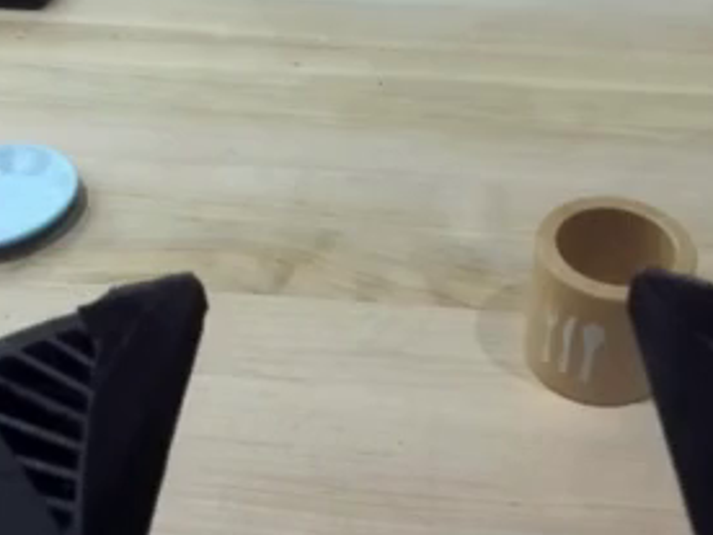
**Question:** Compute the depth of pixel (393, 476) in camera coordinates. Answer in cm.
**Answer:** Roughly 34.1 centimeters

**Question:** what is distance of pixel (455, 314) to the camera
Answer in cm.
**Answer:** Roughly 40.0 centimeters

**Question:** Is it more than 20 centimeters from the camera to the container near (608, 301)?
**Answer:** Yes

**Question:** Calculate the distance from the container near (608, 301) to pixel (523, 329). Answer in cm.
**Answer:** Roughly 7.0 centimeters

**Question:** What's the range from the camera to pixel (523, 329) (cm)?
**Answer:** Roughly 39.1 centimeters

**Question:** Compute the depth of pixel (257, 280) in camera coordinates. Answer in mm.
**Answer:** Roughly 419 millimeters

